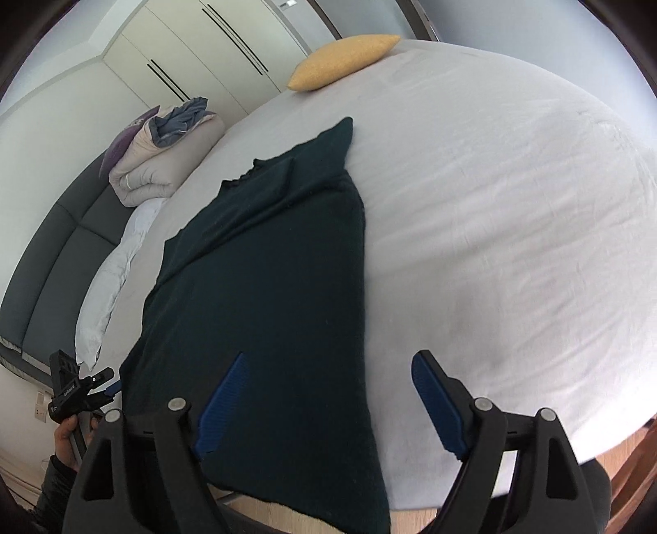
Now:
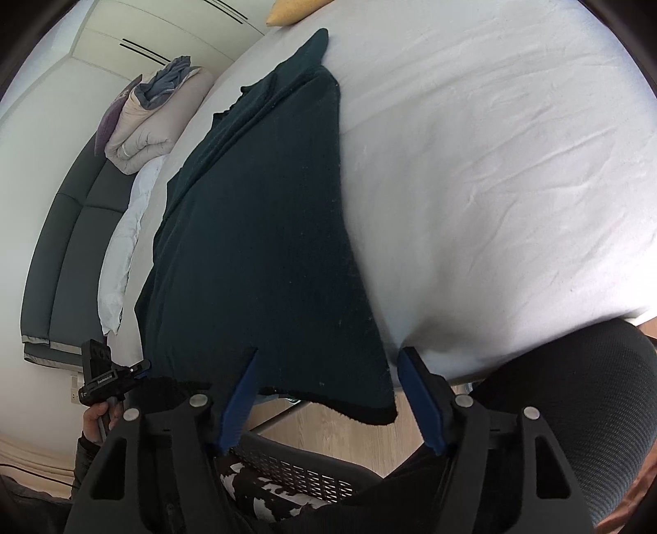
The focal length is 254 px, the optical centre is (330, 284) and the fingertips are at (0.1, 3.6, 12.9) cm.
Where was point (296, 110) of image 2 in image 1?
[316, 228]
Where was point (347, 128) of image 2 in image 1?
[371, 276]
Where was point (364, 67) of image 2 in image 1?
[391, 190]
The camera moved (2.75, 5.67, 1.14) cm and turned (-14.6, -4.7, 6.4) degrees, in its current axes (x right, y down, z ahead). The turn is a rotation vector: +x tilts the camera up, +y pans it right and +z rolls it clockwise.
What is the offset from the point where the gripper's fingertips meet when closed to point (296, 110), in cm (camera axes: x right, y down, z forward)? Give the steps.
Same point in image 1: (316, 228)
Lens distortion: too large to triangulate
Estimated depth ≈ 19.5 cm
Right of the camera ≈ -3.1 cm
Down from the camera ≈ -16.2 cm
Offset = (right, down, depth) - fingertips = (-3.1, -16.2, 19.5) - (0.1, 3.6, 12.9) = (-3.2, -19.8, 6.6) cm
Is that point where the fingertips would close? no
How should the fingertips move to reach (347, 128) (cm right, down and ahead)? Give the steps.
Same point in image 1: (371, 276)
Lens distortion: too large to triangulate
Estimated depth ≈ 14.6 cm
Right of the camera ≈ 1.2 cm
Down from the camera ≈ -10.4 cm
Offset = (right, down, depth) - fingertips = (1.2, -10.4, 14.6) - (0.1, 3.6, 12.9) = (1.1, -14.0, 1.7) cm
Is that point where the fingertips would close? no
